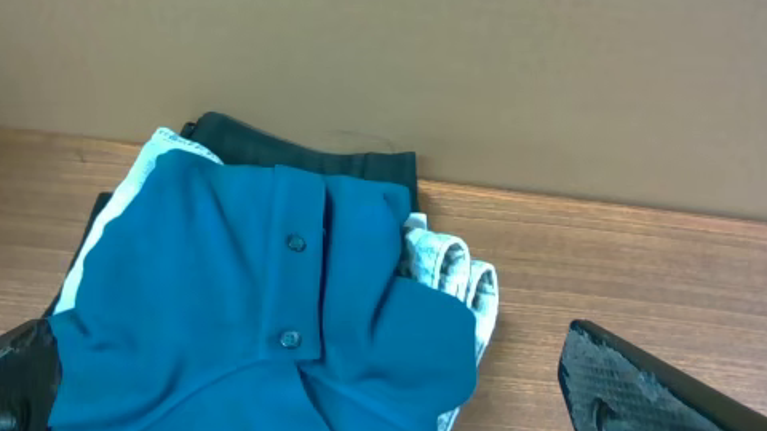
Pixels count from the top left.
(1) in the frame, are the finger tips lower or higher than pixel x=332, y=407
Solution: higher
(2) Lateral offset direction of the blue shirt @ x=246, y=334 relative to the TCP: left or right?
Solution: left
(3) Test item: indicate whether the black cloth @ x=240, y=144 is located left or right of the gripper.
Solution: left
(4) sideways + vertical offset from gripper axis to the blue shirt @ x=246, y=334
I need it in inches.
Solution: left: 1.4 inches and down: 5.3 inches
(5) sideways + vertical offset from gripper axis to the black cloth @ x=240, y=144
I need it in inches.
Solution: left: 2.5 inches and down: 4.5 inches
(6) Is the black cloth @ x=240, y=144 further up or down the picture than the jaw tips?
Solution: up
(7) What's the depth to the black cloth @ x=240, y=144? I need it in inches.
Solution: approximately 18.0 inches
